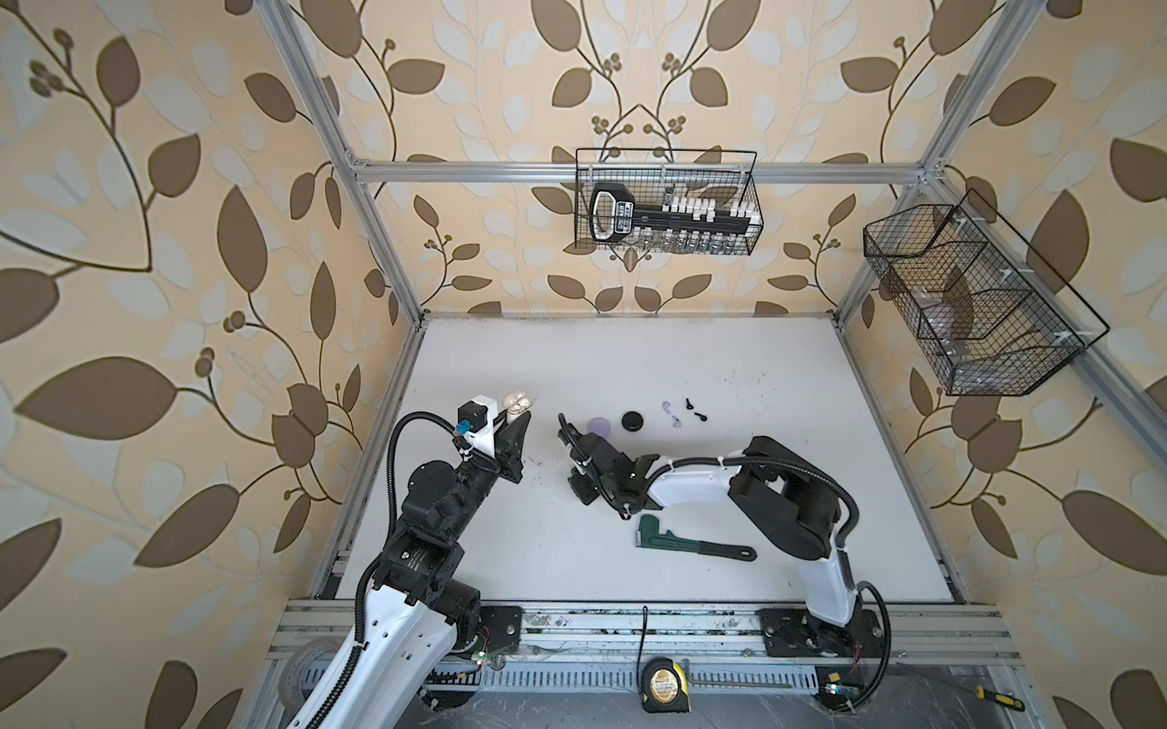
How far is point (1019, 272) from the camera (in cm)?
70.7
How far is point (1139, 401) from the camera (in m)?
0.55
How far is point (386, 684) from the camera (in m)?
0.55
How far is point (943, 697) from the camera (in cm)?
69.3
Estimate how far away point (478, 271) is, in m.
1.15
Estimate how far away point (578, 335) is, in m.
1.22
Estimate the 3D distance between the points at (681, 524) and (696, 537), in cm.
3.7
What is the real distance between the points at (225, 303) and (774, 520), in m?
0.81
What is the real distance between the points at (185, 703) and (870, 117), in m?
1.45
